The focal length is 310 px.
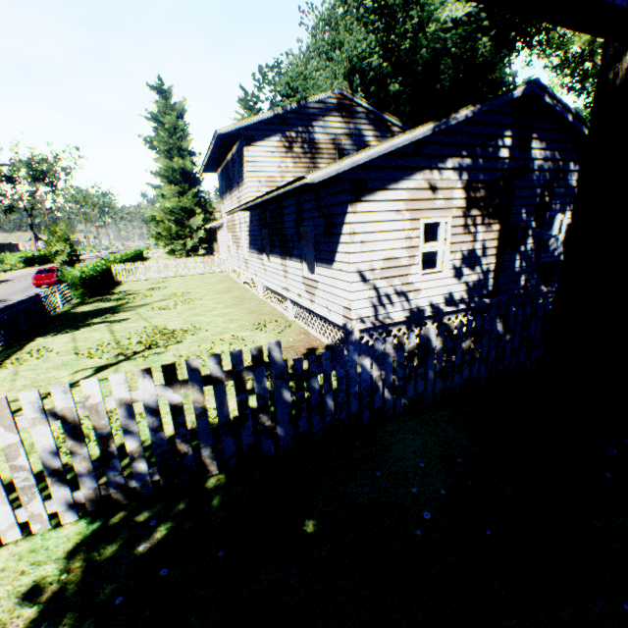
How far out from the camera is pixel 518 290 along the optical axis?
10211 millimetres

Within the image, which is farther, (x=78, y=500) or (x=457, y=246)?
(x=457, y=246)

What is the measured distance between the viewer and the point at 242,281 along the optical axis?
2155 cm

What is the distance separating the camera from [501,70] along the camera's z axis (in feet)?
73.8

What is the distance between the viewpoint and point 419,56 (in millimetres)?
21203

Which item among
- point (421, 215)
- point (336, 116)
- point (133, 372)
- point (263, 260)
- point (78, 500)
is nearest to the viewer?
point (78, 500)

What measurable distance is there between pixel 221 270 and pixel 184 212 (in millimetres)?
14583

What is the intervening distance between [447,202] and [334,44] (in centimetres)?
3044

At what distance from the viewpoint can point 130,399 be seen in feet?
13.1

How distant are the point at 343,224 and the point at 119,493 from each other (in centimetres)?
653

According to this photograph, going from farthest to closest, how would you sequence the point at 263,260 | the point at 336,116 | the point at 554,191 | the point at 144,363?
the point at 336,116, the point at 263,260, the point at 554,191, the point at 144,363

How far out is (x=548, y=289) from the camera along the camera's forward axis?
1063 centimetres

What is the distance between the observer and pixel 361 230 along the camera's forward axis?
746 centimetres

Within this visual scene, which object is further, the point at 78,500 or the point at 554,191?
the point at 554,191

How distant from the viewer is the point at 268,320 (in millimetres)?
12945

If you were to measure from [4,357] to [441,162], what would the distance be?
14746mm

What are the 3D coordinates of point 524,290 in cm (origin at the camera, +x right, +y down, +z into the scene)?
(692, -76, 1033)

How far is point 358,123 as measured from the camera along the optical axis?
17172 mm

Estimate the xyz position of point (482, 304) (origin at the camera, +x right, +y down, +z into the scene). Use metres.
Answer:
(5.23, -0.29, 9.77)

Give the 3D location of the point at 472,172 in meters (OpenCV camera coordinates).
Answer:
(4.23, -3.79, 8.39)

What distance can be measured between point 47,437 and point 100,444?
0.55 m

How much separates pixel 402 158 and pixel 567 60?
33.1 m
